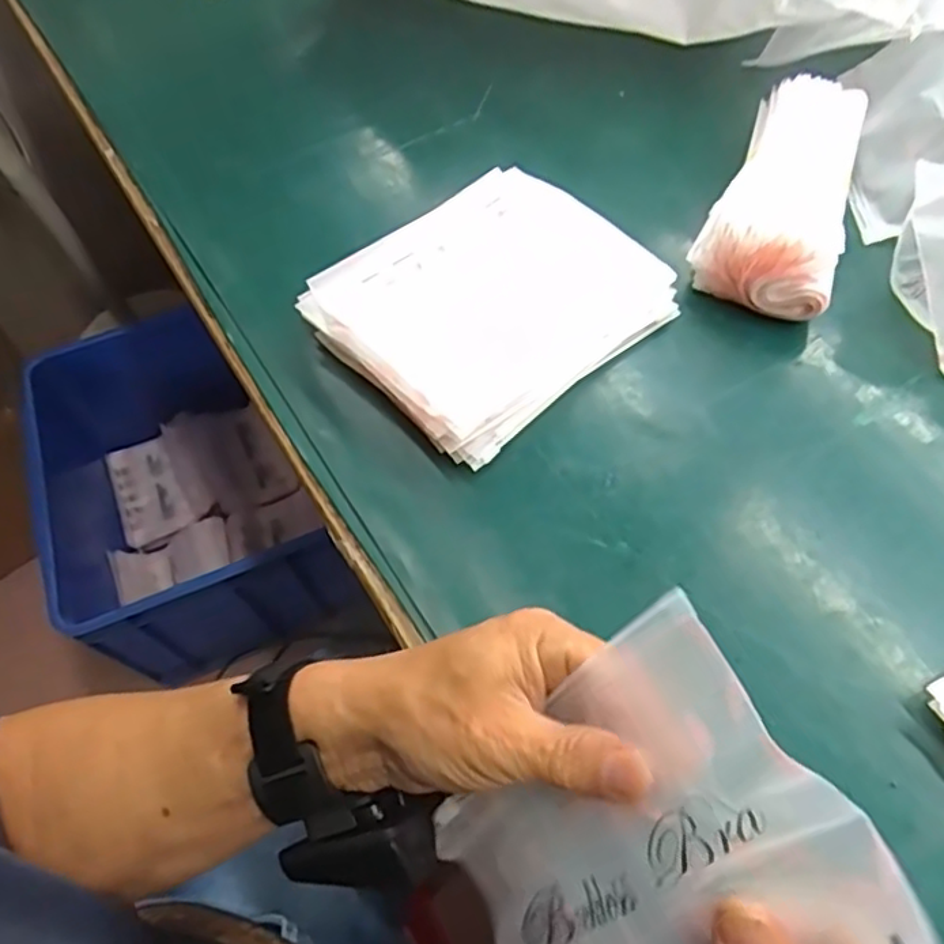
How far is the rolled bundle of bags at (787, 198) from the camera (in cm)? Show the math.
Opposite edges: (820, 76), (750, 310)
True size ≈ 17.1 cm
Size in the image = √((820 − 750)² + (310 − 76)²) = 244 px
Focal length ≈ 750 px
Distance = focal length × true size / size in the image = 750 × 17.1 / 244 = 52.6 cm
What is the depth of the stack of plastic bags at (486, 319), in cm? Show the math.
Opposite edges: (375, 387), (597, 213)
True size ≈ 18.7 cm
Size in the image = √((597 − 375)² + (387 − 213)²) = 282 px
Distance = focal length × true size / size in the image = 750 × 18.7 / 282 = 49.7 cm
